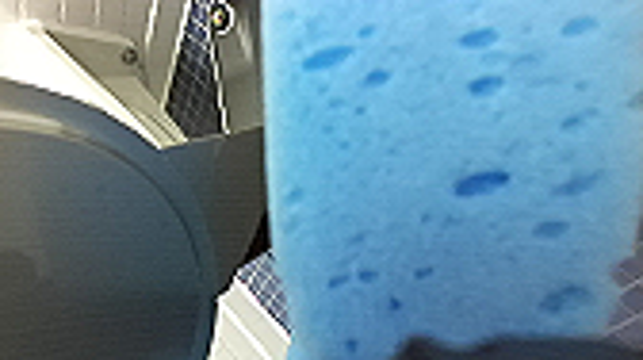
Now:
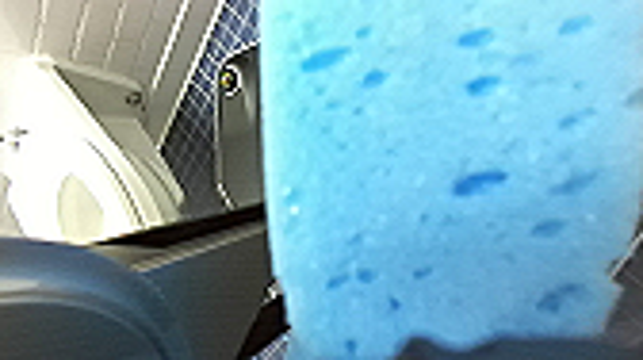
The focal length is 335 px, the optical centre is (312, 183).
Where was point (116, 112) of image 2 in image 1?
[116, 73]
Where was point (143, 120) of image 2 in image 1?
[143, 78]
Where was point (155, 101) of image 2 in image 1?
[151, 58]
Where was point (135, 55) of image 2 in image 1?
[123, 10]
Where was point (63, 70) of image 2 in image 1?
[55, 35]
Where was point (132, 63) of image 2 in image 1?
[121, 18]
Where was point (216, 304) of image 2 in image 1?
[229, 187]
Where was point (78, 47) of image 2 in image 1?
[63, 8]
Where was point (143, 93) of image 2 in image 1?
[138, 51]
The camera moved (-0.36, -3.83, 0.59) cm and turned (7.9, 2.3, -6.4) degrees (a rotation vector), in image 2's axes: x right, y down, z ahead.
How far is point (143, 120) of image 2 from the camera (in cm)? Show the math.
Match in image 1: (143, 78)
Lens distortion: small
With the camera's turn undone = (143, 78) rotated by (-7.9, -2.3, 6.4) degrees = (143, 107)
Disparity in y = 107 − 120 = -13 px
Pixels from centre = 107 − 183 = -76 px
Depth = (focal length × move down − pixels from centre × move ahead) ÷ disparity = (335 × (-3.83) − (-76) × 0.59) ÷ (-13) = (-1283.05 − (-44.84)) ÷ (-13) = -1238.21 ÷ (-13) = 95.2 cm
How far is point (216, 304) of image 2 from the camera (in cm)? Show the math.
Match in image 1: (229, 187)
Lens distortion: small
With the camera's turn undone = (229, 187) rotated by (-7.9, -2.3, 6.4) degrees = (211, 223)
Disparity in y = 223 − 304 = -81 px
Pixels from centre = 223 − 183 = 40 px
Depth = (focal length × move down − pixels from centre × move ahead) ÷ disparity = (335 × (-3.83) − 40 × 0.59) ÷ (-81) = (-1283.05 − 23.6) ÷ (-81) = -1306.65 ÷ (-81) = 16.1 cm
